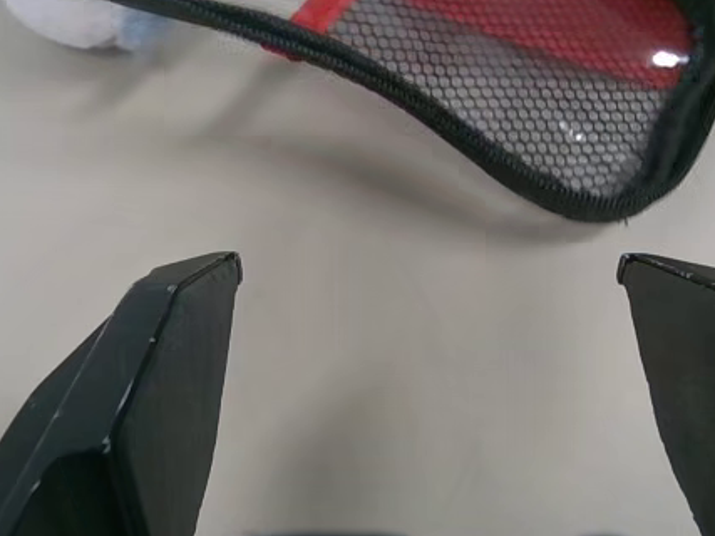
### Using depth, how far is point (129, 340) from point (704, 283)? (in inches)
2.6 inches

### Tell me how far into the scene point (208, 263) sits, measured from the camera. (in inches)
3.7 inches

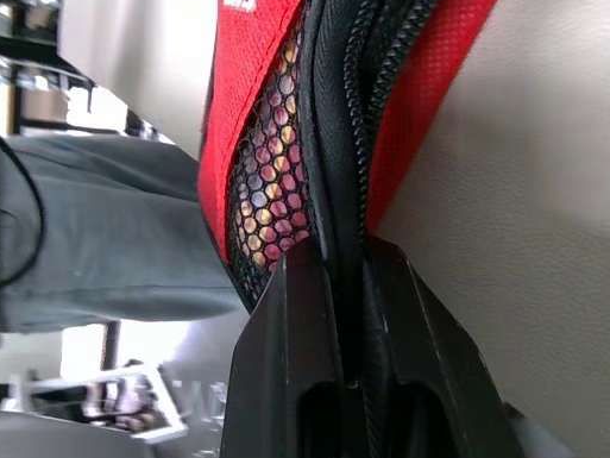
### Using depth, how far is point (313, 54) from point (263, 309)? (in inches)
1.7 inches

### Tell me how far into the scene point (470, 91) sits, measured from the camera. (in inches)
3.7 inches

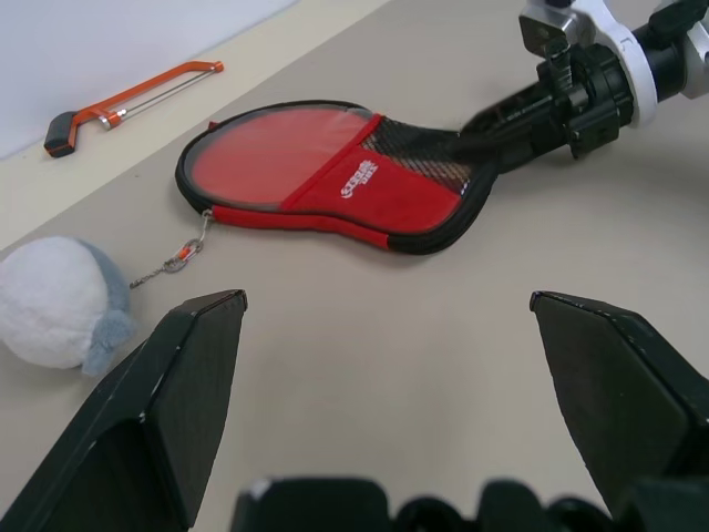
### Using depth, how far is point (406, 135) from point (270, 149)? (in inches)
4.6 inches

### Tell me how far into the scene point (202, 205) sits, measured from the camera. (in inches)
13.2 inches

